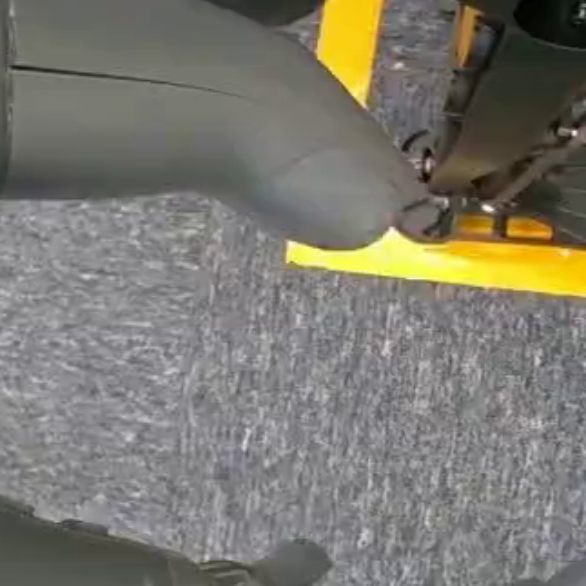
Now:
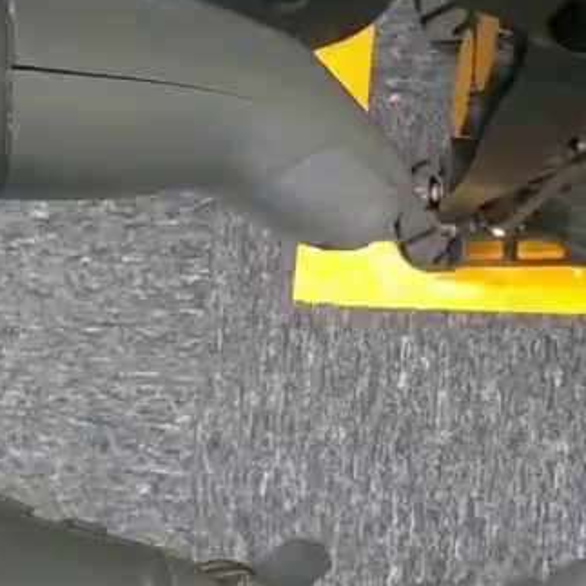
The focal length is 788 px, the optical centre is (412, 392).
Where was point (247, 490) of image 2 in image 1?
[229, 445]
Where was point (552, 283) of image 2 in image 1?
[539, 263]
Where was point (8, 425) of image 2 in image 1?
[1, 365]
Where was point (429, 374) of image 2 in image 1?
[412, 344]
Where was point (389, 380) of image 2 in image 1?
[373, 346]
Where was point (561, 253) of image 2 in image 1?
[549, 233]
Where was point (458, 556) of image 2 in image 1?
[428, 523]
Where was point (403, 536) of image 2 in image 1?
[377, 500]
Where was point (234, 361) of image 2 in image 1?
[225, 318]
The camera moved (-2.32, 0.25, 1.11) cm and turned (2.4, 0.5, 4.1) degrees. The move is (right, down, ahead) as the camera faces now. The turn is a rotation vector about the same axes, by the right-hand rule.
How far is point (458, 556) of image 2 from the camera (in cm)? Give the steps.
Same point in image 1: (428, 523)
Lens distortion: small
With the camera's turn undone = (428, 523) rotated by (-2.4, -0.5, -4.1) degrees = (432, 556)
Disparity in x = 432 − 458 = -26 px
Pixels from centre = 432 − 412 = 20 px
Depth = (focal length × move right − pixels from centre × move ahead) ÷ disparity = (788 × (-2.32) − 20 × 1.11) ÷ (-26) = (-1828.16 − 22.2) ÷ (-26) = -1850.36 ÷ (-26) = 71.2 cm
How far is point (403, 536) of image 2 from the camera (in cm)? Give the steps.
Same point in image 1: (377, 500)
Lens distortion: small
With the camera's turn undone = (377, 500) rotated by (-2.4, -0.5, -4.1) degrees = (379, 536)
Disparity in x = 379 − 403 = -24 px
Pixels from centre = 379 − 412 = -33 px
Depth = (focal length × move right − pixels from centre × move ahead) ÷ disparity = (788 × (-2.32) − (-33) × 1.11) ÷ (-24) = (-1828.16 − (-36.63)) ÷ (-24) = -1791.53 ÷ (-24) = 74.6 cm
